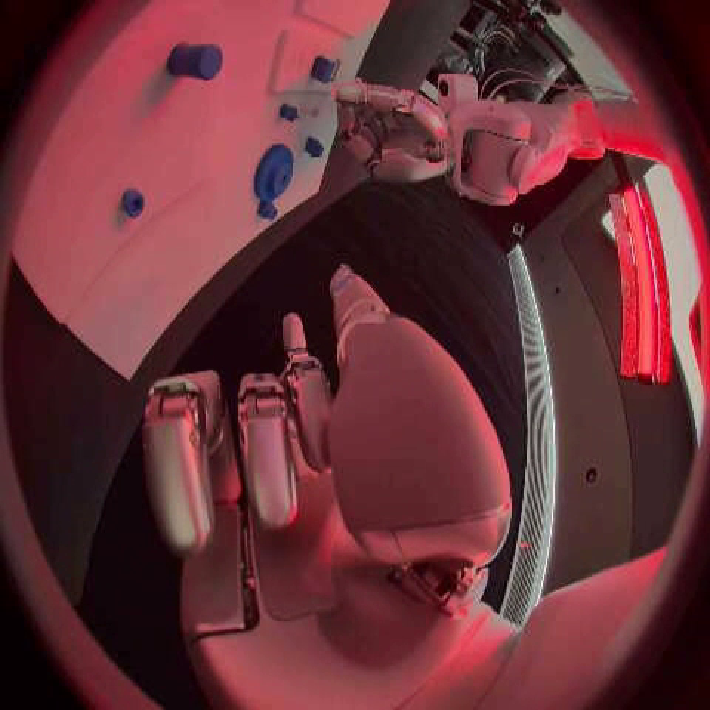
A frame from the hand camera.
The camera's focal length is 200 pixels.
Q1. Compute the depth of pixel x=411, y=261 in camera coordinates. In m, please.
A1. 1.066 m

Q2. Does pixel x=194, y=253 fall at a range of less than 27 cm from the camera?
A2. yes

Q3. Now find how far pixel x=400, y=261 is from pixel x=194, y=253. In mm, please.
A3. 1018 mm

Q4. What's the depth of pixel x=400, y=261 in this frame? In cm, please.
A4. 102.4 cm

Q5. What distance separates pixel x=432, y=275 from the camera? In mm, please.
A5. 1099 mm

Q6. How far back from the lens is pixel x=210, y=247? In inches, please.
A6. 7.3 in

